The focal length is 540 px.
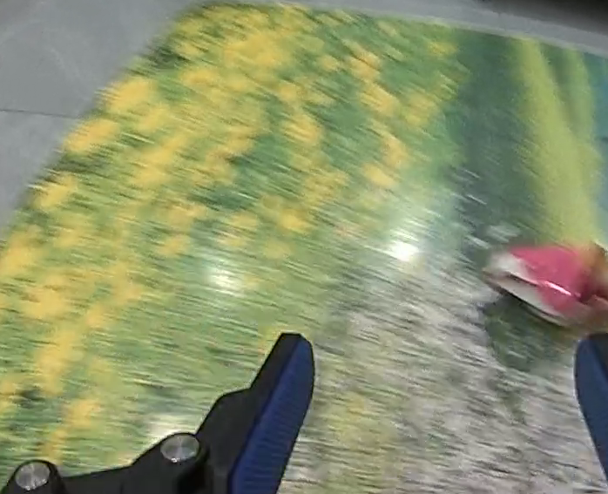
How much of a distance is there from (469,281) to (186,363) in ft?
0.410

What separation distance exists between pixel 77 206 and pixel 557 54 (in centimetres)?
35.4

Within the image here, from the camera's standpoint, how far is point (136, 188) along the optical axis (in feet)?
0.896

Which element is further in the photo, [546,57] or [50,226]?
[546,57]

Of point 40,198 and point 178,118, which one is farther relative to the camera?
point 178,118

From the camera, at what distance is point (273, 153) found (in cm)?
28.7

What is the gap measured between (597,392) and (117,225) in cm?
22.8

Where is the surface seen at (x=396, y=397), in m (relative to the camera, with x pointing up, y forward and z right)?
(-0.057, 0.193, 0.033)

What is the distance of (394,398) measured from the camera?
194 mm

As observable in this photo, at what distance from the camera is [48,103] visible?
1.168 metres

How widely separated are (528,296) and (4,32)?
1791 millimetres

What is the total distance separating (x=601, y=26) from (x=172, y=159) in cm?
168.4

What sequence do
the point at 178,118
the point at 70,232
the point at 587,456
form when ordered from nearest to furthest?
1. the point at 587,456
2. the point at 70,232
3. the point at 178,118

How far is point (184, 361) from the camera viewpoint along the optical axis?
20.8cm

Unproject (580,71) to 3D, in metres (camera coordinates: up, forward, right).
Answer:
(0.132, 0.345, 0.202)

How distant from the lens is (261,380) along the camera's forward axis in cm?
10.8

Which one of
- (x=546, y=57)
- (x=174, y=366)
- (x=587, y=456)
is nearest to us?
(x=587, y=456)

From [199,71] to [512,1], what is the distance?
5.062 feet

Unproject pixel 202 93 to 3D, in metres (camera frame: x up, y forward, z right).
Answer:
(0.095, 0.329, -0.068)

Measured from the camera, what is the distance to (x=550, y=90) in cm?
32.8

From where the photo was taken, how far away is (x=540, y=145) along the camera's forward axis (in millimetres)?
287

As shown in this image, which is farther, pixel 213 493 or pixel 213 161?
pixel 213 161

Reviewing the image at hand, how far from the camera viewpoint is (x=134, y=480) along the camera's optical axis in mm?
79
